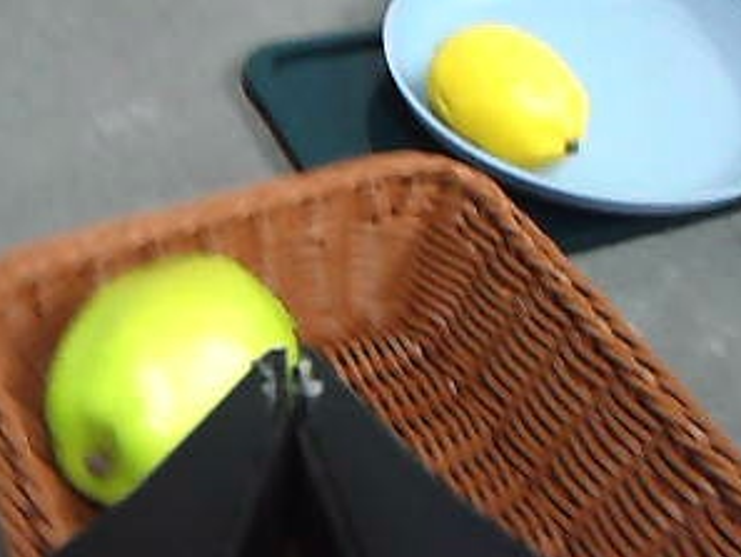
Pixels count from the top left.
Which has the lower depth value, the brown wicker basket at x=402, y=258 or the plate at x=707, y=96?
the brown wicker basket
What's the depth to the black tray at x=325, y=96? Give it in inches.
~20.9 inches
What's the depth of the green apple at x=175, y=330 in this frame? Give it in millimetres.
~313 millimetres
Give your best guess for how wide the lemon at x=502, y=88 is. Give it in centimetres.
~7.1 centimetres
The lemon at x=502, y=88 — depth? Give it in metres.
~0.468 metres
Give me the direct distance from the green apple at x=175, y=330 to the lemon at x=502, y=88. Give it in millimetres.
~210 millimetres
